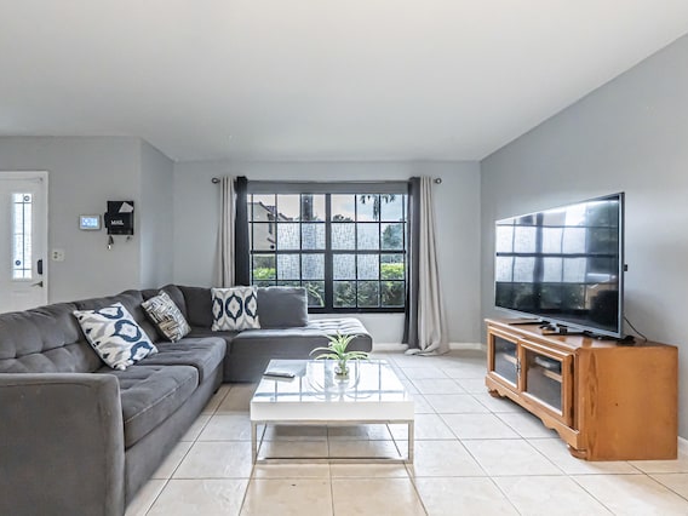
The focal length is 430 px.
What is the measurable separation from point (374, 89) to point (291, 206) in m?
2.44

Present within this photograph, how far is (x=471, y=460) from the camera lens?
93.7 inches

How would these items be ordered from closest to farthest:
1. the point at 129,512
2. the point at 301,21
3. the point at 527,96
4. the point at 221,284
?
the point at 129,512 → the point at 301,21 → the point at 527,96 → the point at 221,284

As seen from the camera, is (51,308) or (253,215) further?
(253,215)

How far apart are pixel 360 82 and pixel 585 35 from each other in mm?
1327

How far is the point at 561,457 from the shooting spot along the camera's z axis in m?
2.45

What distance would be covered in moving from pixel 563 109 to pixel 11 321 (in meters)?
4.07

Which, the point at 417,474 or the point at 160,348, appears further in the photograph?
the point at 160,348

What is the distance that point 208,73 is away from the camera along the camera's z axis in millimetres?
2763

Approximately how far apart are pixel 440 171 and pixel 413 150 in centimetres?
65

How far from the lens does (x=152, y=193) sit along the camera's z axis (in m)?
4.47

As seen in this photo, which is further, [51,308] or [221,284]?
[221,284]

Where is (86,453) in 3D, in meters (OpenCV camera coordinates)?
(-1.02, 0.77, 1.65)

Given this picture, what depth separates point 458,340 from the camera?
208 inches

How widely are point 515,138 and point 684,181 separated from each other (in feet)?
6.87

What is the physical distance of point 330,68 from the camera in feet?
8.94

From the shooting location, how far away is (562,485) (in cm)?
215

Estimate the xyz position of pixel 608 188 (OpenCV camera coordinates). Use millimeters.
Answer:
(1838, -485, 3065)

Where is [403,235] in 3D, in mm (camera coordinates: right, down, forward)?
(737, -278, 5355)

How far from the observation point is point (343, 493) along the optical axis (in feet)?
6.64

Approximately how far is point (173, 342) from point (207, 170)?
2385 mm

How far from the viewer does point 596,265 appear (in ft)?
8.56

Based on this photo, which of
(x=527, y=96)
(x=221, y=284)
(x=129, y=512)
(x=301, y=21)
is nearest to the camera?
(x=129, y=512)
